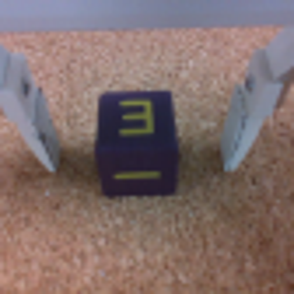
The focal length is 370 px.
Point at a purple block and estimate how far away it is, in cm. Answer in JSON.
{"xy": [138, 148], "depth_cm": 15.1}
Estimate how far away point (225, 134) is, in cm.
18.2
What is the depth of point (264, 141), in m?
0.195
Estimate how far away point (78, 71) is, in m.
0.237
